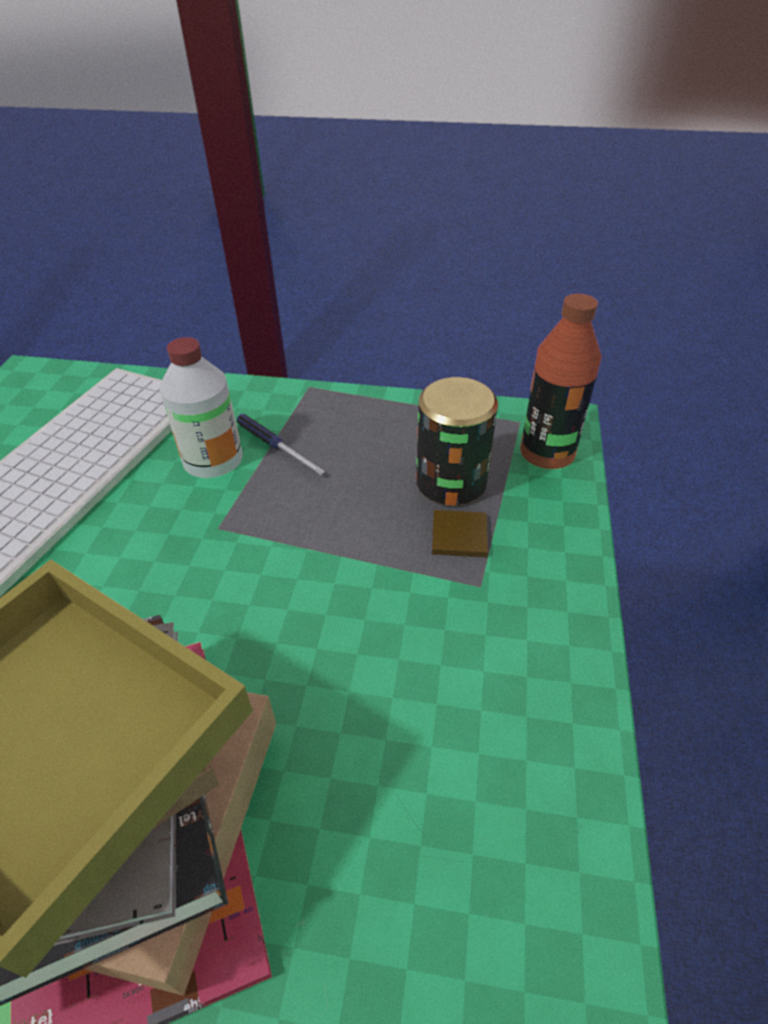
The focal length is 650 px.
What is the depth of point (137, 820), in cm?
31.4
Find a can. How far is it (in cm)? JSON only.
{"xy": [455, 440], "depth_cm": 59.3}
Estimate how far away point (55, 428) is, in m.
0.728
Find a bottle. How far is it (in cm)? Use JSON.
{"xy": [200, 411], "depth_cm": 63.2}
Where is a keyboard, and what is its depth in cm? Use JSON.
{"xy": [74, 465], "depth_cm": 68.6}
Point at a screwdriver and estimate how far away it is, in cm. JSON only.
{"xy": [273, 440], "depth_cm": 71.5}
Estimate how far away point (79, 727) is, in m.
0.366
